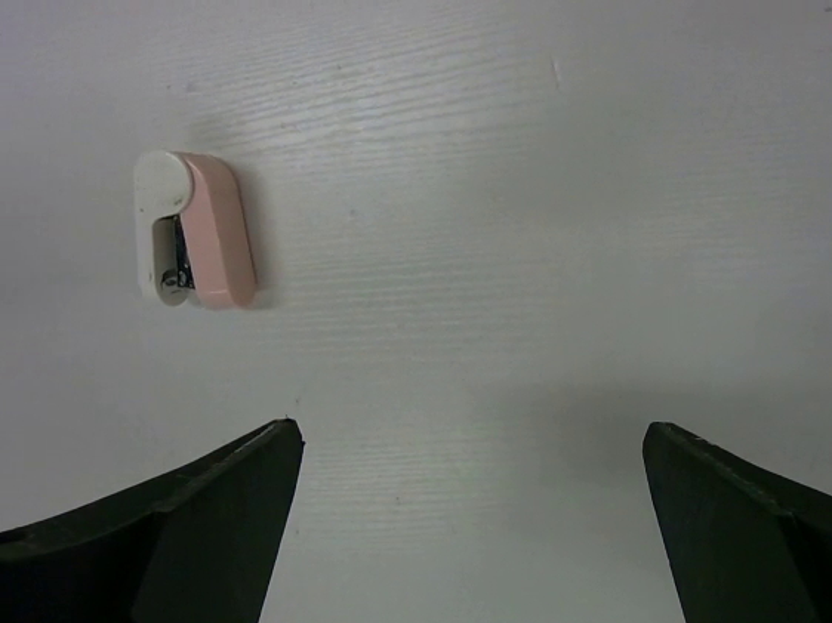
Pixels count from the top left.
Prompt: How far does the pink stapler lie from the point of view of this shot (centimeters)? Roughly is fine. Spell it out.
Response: twenty-three centimetres

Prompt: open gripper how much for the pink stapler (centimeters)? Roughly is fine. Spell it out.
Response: four centimetres

